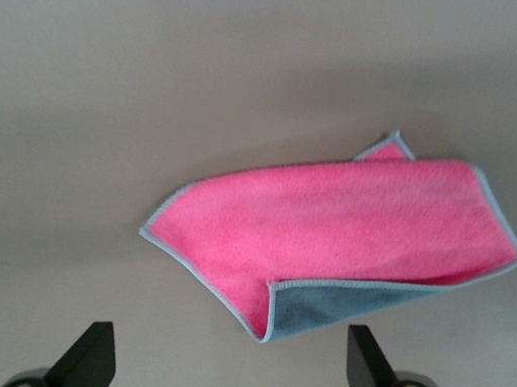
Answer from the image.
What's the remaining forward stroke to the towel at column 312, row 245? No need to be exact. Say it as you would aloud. Eighteen centimetres
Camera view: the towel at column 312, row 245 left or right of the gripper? Right
